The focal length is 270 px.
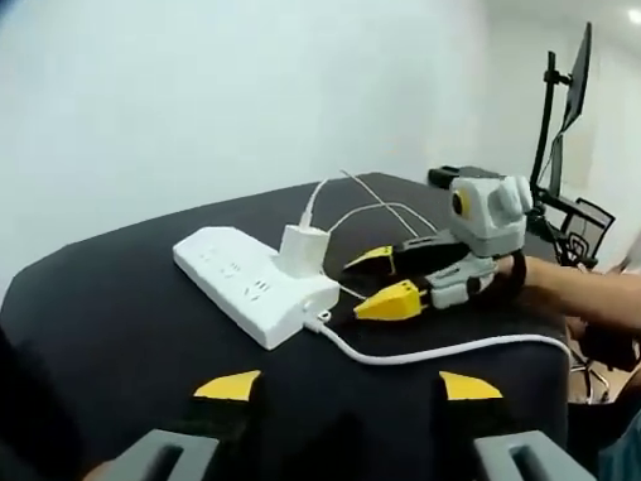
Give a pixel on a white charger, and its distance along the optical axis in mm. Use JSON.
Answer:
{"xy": [303, 249], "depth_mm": 258}

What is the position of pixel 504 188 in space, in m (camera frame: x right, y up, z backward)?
(0.156, 0.047, -0.186)

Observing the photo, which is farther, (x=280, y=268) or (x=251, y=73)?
(x=251, y=73)

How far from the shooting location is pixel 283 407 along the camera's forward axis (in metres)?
0.165

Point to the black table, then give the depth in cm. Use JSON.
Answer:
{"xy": [124, 331], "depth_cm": 20.7}

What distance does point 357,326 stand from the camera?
0.252 m

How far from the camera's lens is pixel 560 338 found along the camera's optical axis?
0.708 ft

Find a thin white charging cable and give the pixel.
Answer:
(370, 207)

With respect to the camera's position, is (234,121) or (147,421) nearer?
(147,421)

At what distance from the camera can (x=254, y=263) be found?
0.928ft

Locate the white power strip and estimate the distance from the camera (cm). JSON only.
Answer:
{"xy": [256, 284], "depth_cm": 24.8}

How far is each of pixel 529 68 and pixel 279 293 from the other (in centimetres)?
268.0

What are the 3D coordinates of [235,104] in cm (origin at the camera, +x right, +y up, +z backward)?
(-19.2, 30.1, -51.3)

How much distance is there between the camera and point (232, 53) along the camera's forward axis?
447mm

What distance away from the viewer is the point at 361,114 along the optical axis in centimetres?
81.1

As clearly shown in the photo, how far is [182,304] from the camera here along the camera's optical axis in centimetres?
25.9

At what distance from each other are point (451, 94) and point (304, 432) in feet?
5.349

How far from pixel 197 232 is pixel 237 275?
122 millimetres

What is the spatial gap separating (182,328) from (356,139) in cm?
78.8

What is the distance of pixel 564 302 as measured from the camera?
209 mm
